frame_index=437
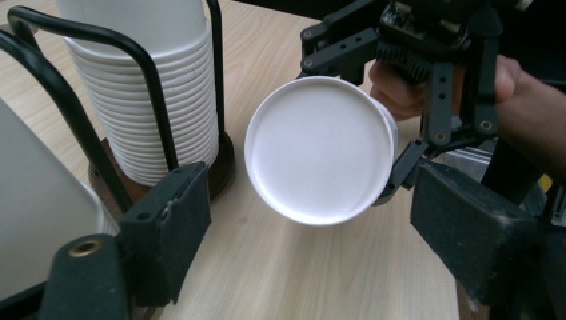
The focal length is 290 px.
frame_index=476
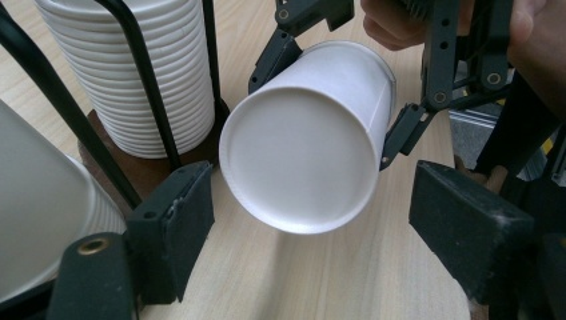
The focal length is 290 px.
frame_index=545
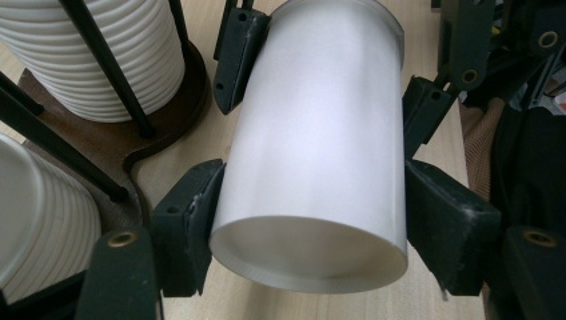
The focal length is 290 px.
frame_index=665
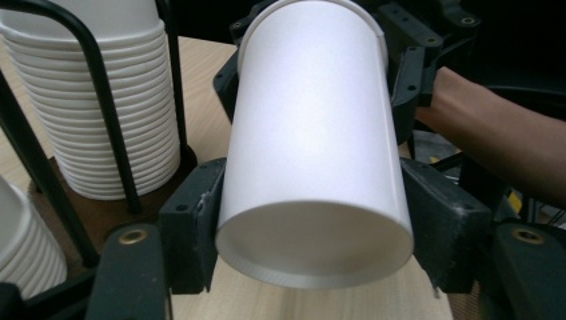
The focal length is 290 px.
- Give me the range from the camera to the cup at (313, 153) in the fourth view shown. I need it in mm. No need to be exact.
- Close to 65 mm.
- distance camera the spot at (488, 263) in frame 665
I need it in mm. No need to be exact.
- It's about 60 mm away.
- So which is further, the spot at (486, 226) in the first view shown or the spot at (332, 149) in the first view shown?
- It would be the spot at (332, 149) in the first view shown.
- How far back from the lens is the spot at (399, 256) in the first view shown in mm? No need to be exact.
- That's 200 mm.
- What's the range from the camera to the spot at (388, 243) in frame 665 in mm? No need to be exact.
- 71 mm.
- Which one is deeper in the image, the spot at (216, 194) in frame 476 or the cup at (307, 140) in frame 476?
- My answer is the spot at (216, 194) in frame 476.
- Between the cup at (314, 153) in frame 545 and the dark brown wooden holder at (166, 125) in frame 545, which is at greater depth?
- The dark brown wooden holder lies farther out.
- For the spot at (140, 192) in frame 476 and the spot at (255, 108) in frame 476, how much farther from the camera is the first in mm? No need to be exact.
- About 85 mm.
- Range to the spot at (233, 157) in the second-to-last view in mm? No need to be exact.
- About 79 mm from the camera.
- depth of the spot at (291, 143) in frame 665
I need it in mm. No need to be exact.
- The camera is 68 mm from the spot at (291, 143) in frame 665.
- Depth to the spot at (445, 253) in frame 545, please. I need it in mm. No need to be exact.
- It's 69 mm away.
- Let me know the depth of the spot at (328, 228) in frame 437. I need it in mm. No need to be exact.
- It's about 210 mm away.
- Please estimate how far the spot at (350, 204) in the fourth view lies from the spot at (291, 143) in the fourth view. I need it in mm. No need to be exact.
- About 19 mm, straight-line.
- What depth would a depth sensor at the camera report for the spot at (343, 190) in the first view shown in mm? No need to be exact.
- 104 mm, roughly.
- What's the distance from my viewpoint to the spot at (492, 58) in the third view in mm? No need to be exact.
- That's 97 mm.
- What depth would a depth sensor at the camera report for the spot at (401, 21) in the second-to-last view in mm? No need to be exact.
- 243 mm or so.
